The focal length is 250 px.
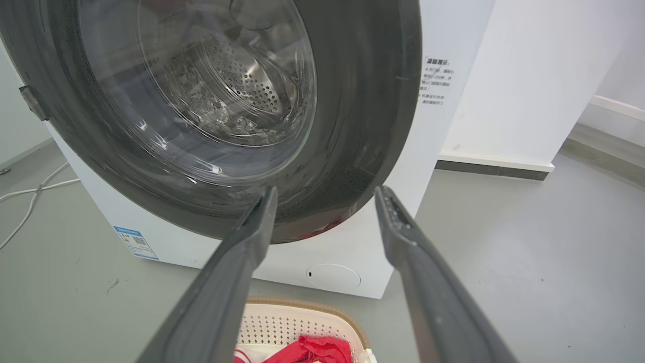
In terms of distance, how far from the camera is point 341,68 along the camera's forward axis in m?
0.229

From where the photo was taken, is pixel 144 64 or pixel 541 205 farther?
pixel 541 205

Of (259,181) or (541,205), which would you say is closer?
(259,181)

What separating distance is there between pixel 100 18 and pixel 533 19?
992 mm

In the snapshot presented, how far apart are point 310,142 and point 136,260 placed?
64.3 centimetres

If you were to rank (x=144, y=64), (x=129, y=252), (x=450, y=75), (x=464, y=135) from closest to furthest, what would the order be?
(x=450, y=75)
(x=144, y=64)
(x=129, y=252)
(x=464, y=135)

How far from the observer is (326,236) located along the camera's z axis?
0.440 metres

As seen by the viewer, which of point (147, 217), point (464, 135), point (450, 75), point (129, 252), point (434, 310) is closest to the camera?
point (434, 310)

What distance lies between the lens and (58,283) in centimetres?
58.1

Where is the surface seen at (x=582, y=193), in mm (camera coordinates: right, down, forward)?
(1015, 62, 896)

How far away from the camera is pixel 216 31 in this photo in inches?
12.34

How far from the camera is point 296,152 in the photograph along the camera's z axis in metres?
0.327

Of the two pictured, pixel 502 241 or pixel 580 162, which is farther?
pixel 580 162

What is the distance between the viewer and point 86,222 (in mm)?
747

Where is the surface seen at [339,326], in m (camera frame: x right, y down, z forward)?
(0.033, 0.256, 0.418)

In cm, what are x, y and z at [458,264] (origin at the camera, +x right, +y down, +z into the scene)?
(37.7, 23.7, 65.9)

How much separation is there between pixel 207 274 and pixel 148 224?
0.554 metres

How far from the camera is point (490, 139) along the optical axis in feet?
2.951

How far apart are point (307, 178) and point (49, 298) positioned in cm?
73.3

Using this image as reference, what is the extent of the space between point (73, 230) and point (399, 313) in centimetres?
96.0

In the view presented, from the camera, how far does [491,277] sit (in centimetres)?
63.3

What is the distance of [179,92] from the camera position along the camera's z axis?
373mm

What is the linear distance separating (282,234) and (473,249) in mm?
618
